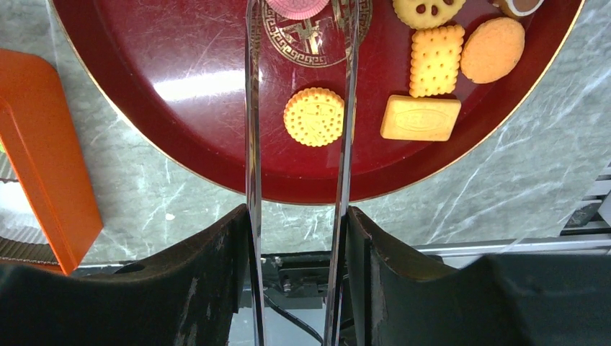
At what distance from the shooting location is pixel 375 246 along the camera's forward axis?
0.300ft

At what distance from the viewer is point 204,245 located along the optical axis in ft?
0.303

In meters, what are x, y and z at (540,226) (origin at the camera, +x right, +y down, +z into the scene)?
(0.254, 0.061, 0.343)

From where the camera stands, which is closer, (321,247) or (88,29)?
(88,29)

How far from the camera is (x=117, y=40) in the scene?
208mm

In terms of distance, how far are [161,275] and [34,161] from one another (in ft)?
0.748

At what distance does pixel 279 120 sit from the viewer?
25.0 centimetres

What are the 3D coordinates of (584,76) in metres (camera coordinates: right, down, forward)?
(0.204, -0.071, 0.231)

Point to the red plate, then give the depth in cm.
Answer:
(181, 144), 25.0 cm

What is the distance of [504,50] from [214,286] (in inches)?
8.97

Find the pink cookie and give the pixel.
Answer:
[297,5]

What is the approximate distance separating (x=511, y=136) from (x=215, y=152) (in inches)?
9.99

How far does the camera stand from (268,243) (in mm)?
357

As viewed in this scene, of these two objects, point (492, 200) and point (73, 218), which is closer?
point (73, 218)

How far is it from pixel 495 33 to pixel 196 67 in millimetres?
202

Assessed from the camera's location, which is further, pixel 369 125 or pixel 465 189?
pixel 465 189

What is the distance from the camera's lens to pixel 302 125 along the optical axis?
239 millimetres

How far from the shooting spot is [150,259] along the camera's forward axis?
0.084 m

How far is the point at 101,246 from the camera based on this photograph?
0.361m
